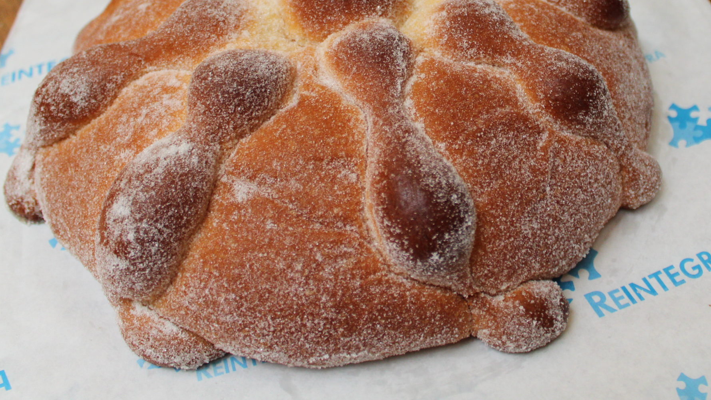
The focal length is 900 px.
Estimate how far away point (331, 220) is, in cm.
30.9
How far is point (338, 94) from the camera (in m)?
0.323
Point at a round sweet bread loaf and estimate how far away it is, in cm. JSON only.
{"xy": [343, 134], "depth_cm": 31.6}
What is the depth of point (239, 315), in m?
0.309
